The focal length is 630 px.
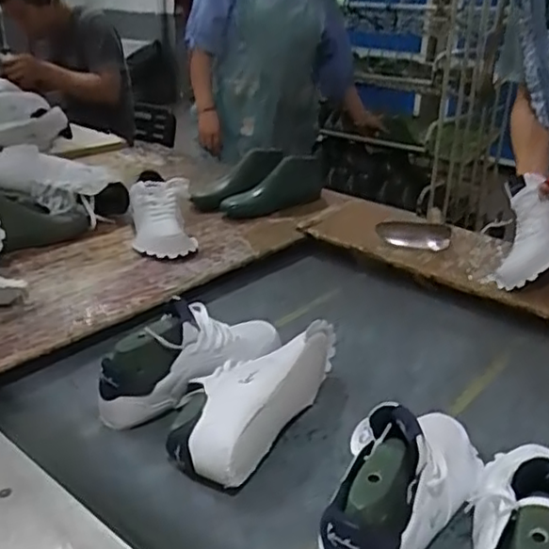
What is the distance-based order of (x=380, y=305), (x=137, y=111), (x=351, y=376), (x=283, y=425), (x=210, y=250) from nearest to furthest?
(x=283, y=425) < (x=351, y=376) < (x=380, y=305) < (x=210, y=250) < (x=137, y=111)

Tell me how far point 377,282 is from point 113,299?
1.537 feet

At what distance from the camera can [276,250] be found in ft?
4.082

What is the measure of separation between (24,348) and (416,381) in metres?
0.553

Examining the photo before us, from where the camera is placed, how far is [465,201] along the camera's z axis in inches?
95.22

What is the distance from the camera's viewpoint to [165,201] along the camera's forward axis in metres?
1.235

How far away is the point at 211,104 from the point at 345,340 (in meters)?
1.302

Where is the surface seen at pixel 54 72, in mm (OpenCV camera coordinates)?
(-768, -703, 2220)

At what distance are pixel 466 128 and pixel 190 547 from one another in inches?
75.46

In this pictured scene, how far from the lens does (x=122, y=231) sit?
4.220ft

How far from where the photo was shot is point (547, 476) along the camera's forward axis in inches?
22.18

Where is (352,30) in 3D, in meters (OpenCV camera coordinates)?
(0.278, -0.868, 2.269)

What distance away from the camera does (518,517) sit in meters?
0.549

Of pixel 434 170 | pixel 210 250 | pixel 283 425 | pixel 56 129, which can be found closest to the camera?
pixel 283 425

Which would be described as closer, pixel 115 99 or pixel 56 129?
pixel 56 129

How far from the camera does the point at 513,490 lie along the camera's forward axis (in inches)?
22.62

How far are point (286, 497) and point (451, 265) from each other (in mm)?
609

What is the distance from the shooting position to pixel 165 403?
2.631 feet

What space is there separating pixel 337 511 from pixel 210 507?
0.570ft

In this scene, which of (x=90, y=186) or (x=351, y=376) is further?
(x=90, y=186)

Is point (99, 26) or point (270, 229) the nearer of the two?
point (270, 229)

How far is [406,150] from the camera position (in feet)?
7.044

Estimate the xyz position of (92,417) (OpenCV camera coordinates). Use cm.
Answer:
(-22.8, 18.0, 79.4)
